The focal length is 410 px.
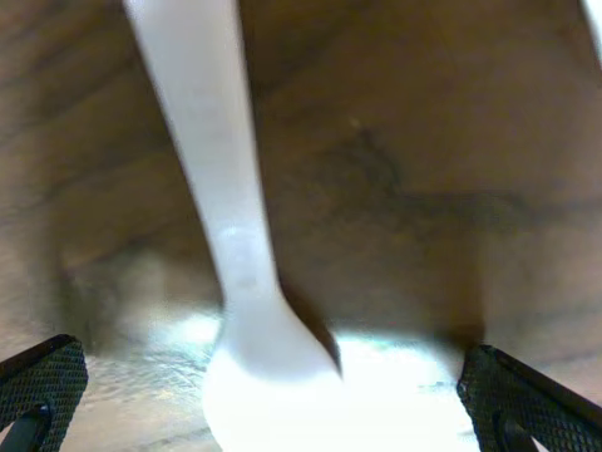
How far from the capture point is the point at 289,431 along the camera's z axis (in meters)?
0.106

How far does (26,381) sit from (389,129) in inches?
3.36

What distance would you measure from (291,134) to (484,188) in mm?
41

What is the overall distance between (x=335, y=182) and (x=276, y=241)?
1.8 cm

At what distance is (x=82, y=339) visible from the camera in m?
0.099

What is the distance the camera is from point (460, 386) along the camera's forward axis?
10.2 centimetres

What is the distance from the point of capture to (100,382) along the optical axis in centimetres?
10.3

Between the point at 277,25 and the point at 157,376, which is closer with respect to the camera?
the point at 277,25

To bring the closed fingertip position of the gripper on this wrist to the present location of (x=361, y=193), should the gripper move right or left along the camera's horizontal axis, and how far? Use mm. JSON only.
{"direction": "right", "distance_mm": 20}

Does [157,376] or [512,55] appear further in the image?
[157,376]

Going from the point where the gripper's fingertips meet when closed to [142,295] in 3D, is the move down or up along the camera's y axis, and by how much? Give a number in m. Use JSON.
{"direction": "up", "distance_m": 0.018}

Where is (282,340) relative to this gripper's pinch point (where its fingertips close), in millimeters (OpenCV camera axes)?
(3, -7, 3)

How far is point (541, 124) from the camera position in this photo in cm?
8.2

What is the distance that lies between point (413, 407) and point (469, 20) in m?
0.088

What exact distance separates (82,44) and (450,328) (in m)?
0.100

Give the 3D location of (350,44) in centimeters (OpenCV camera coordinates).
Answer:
(0.9, -3.4, 7.7)

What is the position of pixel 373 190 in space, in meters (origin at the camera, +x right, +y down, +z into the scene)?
(0.015, -0.007, 0.086)

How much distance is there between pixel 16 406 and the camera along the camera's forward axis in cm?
7.0

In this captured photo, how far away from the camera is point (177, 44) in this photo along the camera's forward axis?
0.077 metres

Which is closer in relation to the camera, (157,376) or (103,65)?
(103,65)

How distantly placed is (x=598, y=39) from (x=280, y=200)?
6.6 centimetres

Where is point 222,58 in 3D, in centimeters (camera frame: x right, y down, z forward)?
(-1.5, -3.3, 7.8)

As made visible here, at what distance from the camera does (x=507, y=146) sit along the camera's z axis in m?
0.083

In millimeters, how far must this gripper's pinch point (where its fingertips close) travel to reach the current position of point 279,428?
22

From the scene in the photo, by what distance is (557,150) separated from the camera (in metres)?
0.084
